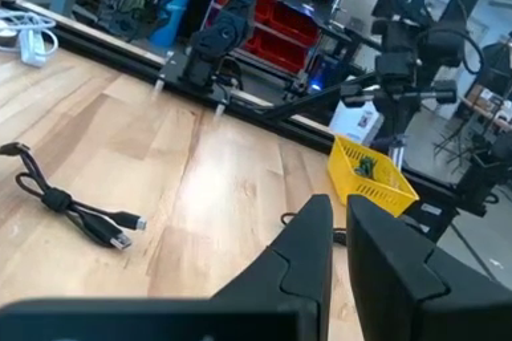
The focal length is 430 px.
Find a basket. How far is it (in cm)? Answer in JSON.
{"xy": [387, 190], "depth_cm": 61.6}
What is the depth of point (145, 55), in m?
0.790
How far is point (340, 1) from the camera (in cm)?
379.6
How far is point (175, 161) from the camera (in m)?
0.521
